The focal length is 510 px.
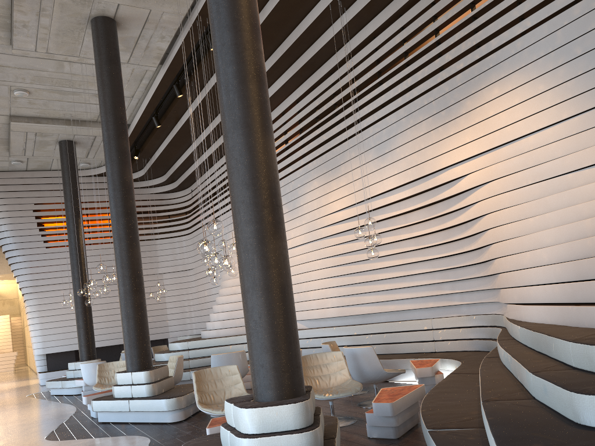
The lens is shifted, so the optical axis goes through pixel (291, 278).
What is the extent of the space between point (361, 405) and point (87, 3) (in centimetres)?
677

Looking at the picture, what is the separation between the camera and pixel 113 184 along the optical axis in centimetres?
750

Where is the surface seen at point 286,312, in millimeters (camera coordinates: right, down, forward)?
(-34, 240, 3586)

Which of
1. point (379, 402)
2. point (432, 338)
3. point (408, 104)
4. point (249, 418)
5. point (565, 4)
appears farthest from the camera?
point (432, 338)

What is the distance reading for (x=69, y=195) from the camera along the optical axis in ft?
40.1

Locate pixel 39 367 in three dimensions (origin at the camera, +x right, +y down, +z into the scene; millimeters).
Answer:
(-7511, 2648, 15249)

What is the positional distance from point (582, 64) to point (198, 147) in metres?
9.41

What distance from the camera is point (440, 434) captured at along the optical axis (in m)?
3.43

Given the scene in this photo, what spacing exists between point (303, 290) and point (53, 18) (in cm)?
599

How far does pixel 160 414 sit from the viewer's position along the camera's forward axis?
22.7 feet

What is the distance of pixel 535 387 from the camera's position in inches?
127

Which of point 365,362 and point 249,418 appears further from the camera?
point 365,362

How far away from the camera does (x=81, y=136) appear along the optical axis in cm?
1218

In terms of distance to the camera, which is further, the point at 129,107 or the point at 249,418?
the point at 129,107

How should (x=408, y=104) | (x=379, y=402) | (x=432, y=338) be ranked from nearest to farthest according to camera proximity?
(x=379, y=402)
(x=408, y=104)
(x=432, y=338)

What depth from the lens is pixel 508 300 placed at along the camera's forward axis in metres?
5.80

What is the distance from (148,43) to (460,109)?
5339 mm

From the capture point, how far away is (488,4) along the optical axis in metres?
5.87

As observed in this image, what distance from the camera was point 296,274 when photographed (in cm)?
1005

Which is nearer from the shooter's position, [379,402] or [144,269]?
[379,402]

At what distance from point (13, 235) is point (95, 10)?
29.6ft

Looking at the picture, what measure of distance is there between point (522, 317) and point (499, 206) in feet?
4.59

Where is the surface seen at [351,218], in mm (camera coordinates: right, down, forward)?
(999, -990, 8486)
